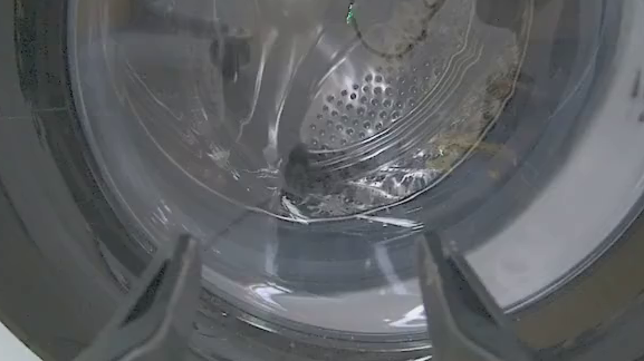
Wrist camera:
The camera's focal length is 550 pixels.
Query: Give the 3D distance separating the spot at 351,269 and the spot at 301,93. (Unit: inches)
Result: Approx. 4.9 inches.
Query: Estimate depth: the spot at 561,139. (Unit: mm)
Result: Approx. 364 millimetres.
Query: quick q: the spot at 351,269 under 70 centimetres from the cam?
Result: Yes.
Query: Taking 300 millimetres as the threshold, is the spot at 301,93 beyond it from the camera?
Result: Yes.
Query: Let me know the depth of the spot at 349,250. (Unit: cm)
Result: Approx. 38.5 centimetres.
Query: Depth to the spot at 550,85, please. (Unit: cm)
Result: Approx. 35.4 centimetres.
